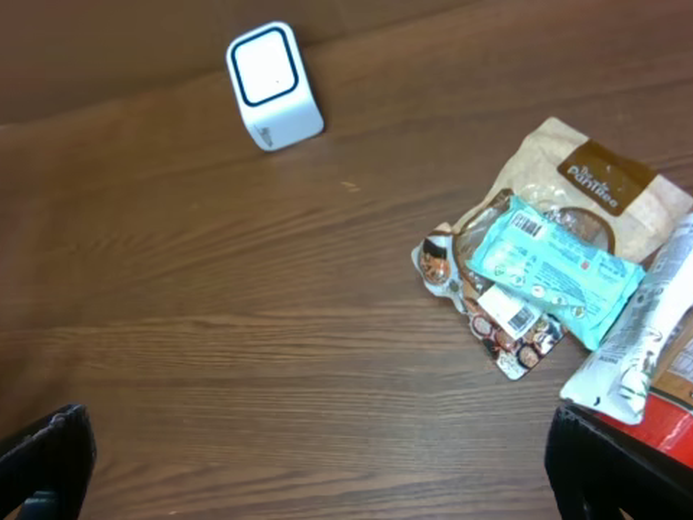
Q: How much space is there between your fingertips and the barcode label located at 521,221 in cm? Leave out the unit.
A: 37
Q: Along the approach vector, what's the offset from the TCP to the green packet located at 579,282 in cm? Leave out the unit.
A: 29
Q: Looking at the image, does the green packet located at 579,282 sit to the right of the end effector? Write 1 for yes and 0 for no.
A: 1
